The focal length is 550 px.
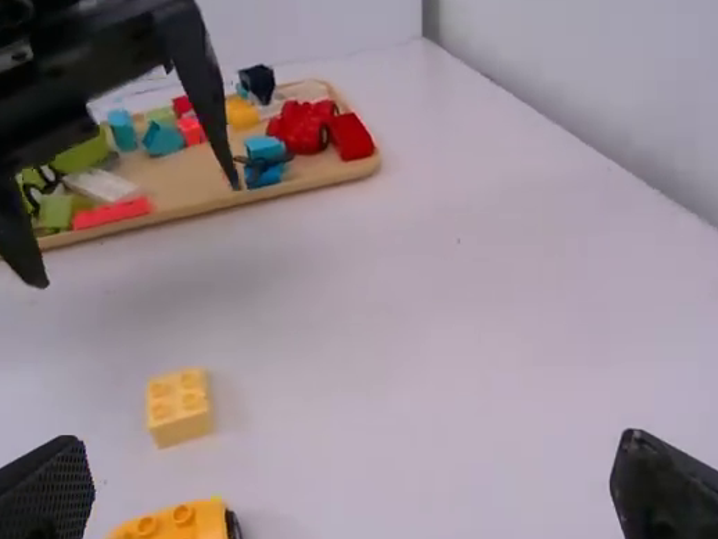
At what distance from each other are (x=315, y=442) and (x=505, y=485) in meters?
0.099

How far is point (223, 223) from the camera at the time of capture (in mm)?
475

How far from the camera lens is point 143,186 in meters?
0.535

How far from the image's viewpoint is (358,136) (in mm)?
531

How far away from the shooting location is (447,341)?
13.44 inches

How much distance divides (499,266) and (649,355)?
11.4cm

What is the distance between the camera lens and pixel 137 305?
0.397m

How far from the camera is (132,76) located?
267mm

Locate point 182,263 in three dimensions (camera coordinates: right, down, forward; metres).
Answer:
(-0.142, -0.005, 0.433)

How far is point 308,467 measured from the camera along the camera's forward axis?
0.280 meters

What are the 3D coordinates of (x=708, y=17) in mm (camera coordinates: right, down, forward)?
(255, -184, 397)

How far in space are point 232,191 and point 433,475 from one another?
0.333m

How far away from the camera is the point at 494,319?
353 mm

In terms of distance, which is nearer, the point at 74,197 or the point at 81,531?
the point at 81,531

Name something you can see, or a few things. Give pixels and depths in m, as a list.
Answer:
- block (179, 406): 0.294 m

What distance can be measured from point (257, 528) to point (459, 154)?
39.5cm

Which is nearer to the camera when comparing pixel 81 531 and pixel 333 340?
pixel 81 531

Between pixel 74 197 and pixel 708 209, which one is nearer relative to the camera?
pixel 708 209
